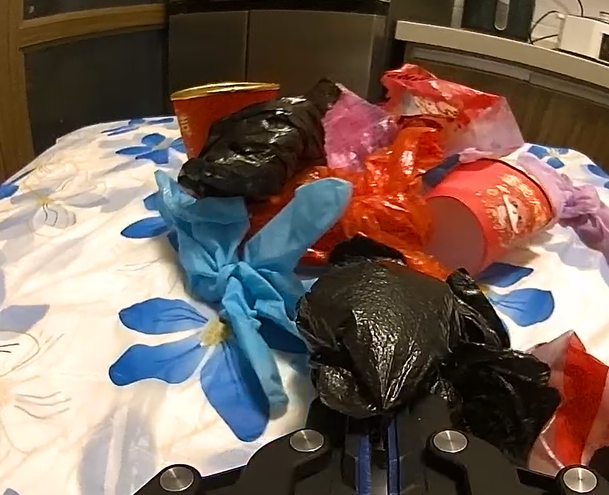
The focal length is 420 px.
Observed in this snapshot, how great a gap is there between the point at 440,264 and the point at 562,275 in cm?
9.7

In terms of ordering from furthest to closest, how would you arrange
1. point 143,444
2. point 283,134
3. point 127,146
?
1. point 127,146
2. point 283,134
3. point 143,444

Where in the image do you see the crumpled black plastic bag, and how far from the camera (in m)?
(384, 337), 0.090 m

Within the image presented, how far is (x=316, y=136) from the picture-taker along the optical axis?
0.214m

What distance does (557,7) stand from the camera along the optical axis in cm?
103.8

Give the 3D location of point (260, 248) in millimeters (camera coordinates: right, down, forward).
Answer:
(-20, 1, 190)

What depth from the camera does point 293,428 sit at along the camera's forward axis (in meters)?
0.145

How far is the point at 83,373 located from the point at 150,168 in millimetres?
240

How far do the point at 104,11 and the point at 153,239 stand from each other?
3.607 ft

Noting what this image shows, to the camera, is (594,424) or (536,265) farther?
(536,265)

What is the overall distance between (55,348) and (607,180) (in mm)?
603

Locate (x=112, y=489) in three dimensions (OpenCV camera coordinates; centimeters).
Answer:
(-7.0, 8.0, 11.4)

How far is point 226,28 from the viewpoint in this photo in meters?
1.009

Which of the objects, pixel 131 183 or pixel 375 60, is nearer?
pixel 131 183

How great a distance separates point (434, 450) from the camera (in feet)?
0.239

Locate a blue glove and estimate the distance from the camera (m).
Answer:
(247, 261), 0.195 m

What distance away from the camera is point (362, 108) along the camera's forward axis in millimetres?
278

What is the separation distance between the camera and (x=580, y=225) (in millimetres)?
280

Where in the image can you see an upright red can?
(219, 111)

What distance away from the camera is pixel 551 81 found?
0.767m
